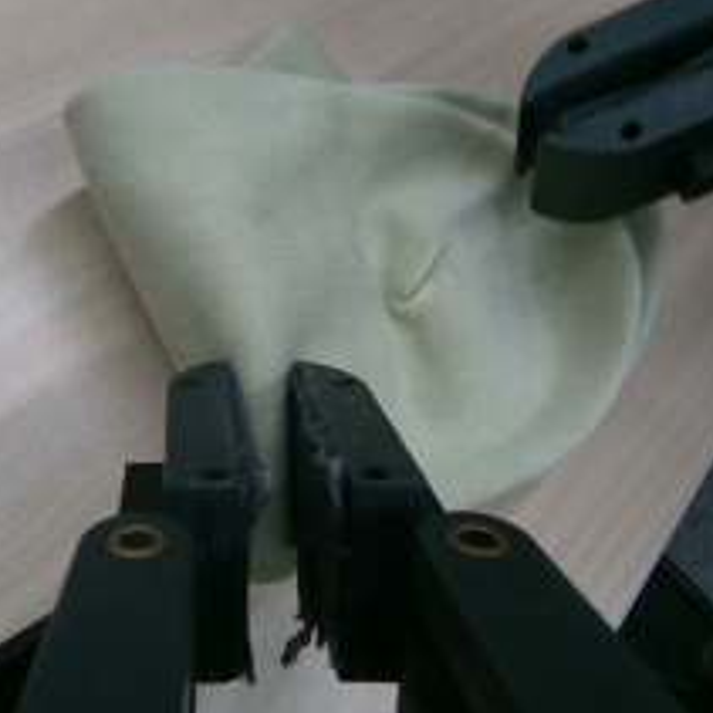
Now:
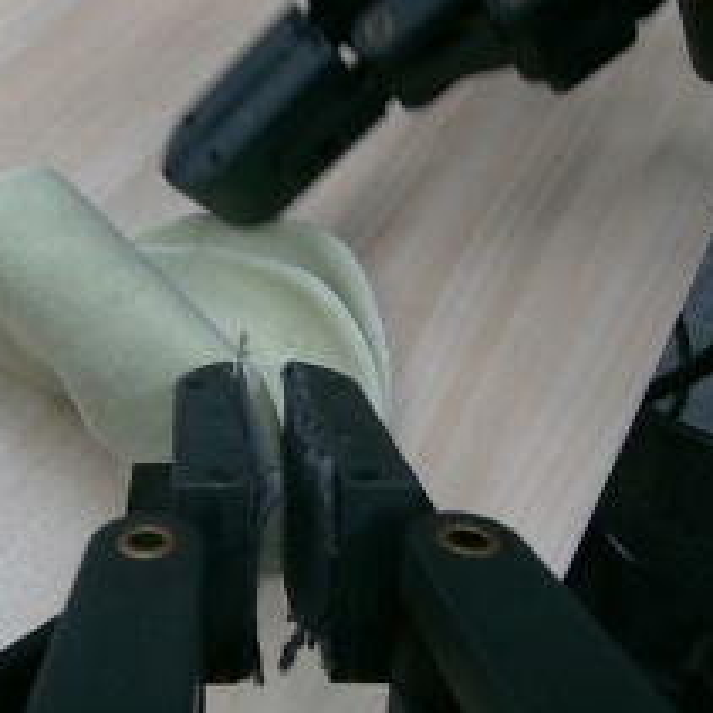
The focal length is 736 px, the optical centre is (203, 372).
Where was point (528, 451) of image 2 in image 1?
[631, 449]
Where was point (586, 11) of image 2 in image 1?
moved
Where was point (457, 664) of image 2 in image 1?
on the gripper
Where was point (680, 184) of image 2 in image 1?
out of view
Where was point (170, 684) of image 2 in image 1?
on the gripper
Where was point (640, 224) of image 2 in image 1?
out of view
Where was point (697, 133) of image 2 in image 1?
out of view
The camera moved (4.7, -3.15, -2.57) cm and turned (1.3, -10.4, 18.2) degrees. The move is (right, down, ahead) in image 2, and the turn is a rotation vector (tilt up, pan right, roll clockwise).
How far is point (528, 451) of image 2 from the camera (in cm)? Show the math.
Same point in image 1: (631, 449)
Lens distortion: small
Without the rotation = (631, 449) rotated by (-1.3, 10.4, -18.2) degrees = (838, 298)
Parallax in x = 838 − 528 = 310 px
Pixels from centre = 838 − 203 = 635 px
Depth = (focal length × move right − pixels from centre × move ahead) ÷ parallax = (736 × 4.7 − 635 × (-2.57)) ÷ 310 = (3459.2 − (-1631.95)) ÷ 310 = 5091.15 ÷ 310 = 16.4 cm
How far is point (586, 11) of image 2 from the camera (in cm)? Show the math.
Same point in image 1: it moved, so can't triangulate
Depth by eye ≈ 11.3 cm
